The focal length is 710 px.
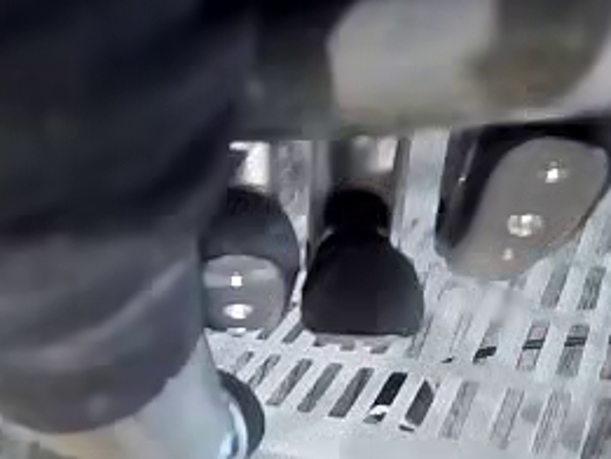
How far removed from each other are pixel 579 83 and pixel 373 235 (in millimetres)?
67

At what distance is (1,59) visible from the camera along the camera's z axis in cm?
5.1

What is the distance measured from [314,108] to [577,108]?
2.3 centimetres

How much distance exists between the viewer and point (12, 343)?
2.63 inches

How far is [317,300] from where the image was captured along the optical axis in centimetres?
13.0

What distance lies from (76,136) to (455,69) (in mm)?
34

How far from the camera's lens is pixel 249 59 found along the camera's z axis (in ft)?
0.22

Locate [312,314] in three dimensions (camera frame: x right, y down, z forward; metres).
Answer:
(0.001, 0.016, 0.132)

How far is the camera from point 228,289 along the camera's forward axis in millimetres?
108

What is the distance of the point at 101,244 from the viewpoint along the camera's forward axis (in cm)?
6.4

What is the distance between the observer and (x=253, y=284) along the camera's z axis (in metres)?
0.11

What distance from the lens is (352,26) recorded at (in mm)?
69

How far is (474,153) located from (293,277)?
36mm

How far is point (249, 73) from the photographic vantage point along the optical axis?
0.07 m

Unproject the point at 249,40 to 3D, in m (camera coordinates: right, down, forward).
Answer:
(-0.005, -0.016, 0.067)

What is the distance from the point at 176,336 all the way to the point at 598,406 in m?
0.20

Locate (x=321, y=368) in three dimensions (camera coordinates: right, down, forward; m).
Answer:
(0.007, 0.057, 0.291)
